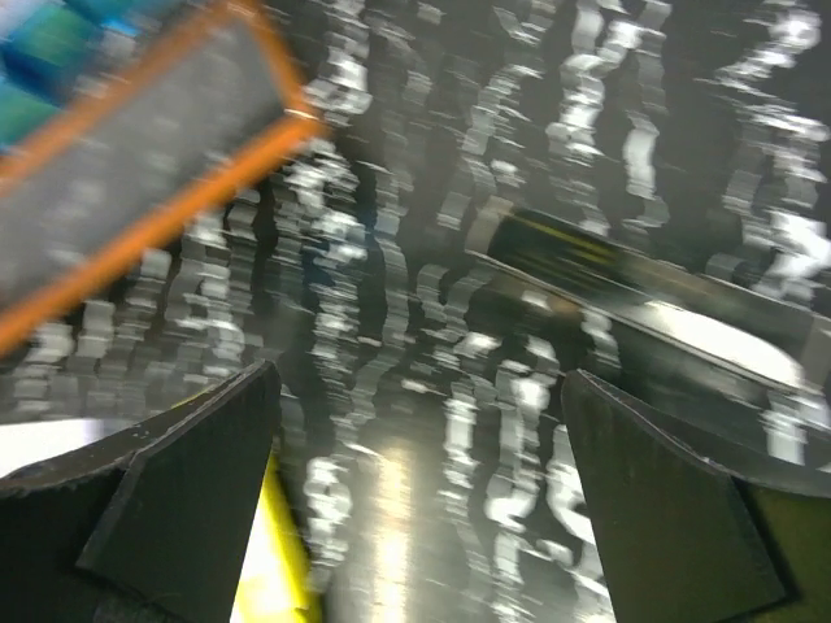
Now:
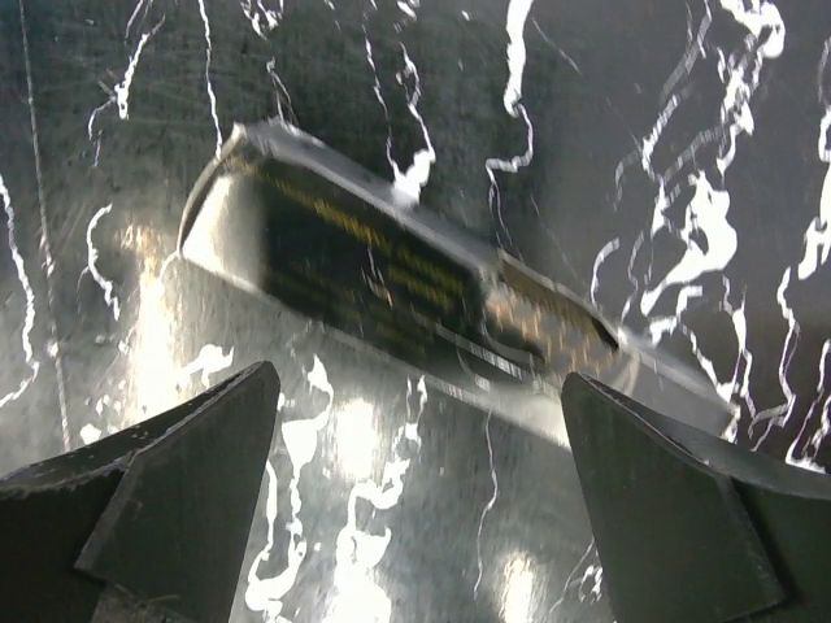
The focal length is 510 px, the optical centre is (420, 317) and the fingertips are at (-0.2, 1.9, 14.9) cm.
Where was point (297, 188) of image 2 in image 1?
[527, 219]
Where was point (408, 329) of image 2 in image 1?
[580, 280]
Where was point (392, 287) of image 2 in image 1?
[572, 257]
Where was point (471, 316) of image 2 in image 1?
[619, 266]
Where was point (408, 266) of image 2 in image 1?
[582, 246]
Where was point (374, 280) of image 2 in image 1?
[561, 256]
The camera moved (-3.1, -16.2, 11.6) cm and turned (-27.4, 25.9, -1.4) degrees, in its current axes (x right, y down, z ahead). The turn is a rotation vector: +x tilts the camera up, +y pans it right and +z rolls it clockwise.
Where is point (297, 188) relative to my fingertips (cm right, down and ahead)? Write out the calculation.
In image 1: (527, 219)
Lens distortion: small
Without the rotation = (527, 219) rotated by (27.4, -25.9, 1.4) degrees = (291, -92)
Parallax in y = -92 − 188 = -280 px
Pixels from centre = -92 − 317 = -409 px
Depth = (focal length × move down − pixels from centre × move ahead) ÷ parallax = (510 × (-16.2) − (-409) × 11.6) ÷ (-280) = (-8262 − (-4744.4)) ÷ (-280) = -3517.6 ÷ (-280) = 12.6 cm
Right of the camera = (x − centre x) × depth ÷ focal length = (297 − 420) × 12.6 ÷ 510 = -3.0 cm
Down from the camera = (y − centre y) × depth ÷ focal length = (188 − 317) × 12.6 ÷ 510 = -3.2 cm
From the fingertips = (right, down, depth) − fingertips = (-3.0, -3.2, 12.6) − (-0.2, 1.9, 14.9) = (-2.8, -5.1, -2.3) cm
Between the fingers? no
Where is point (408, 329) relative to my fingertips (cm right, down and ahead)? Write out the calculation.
In image 1: (580, 280)
Lens distortion: small
Without the rotation = (580, 280) rotated by (27.4, -25.9, 1.4) degrees = (350, 9)
Parallax in y = 9 − 329 = -320 px
Pixels from centre = 9 − 317 = -308 px
Depth = (focal length × move down − pixels from centre × move ahead) ÷ parallax = (510 × (-16.2) − (-308) × 11.6) ÷ (-320) = (-8262 − (-3572.8)) ÷ (-320) = -4689.2 ÷ (-320) = 14.7 cm
Right of the camera = (x − centre x) × depth ÷ focal length = (408 − 420) × 14.7 ÷ 510 = -0.3 cm
Down from the camera = (y − centre y) × depth ÷ focal length = (329 − 317) × 14.7 ÷ 510 = 0.3 cm
From the fingertips = (right, down, depth) − fingertips = (-0.3, 0.3, 14.7) − (-0.2, 1.9, 14.9) = (-0.1, -1.6, -0.2) cm
Between the fingers? maybe
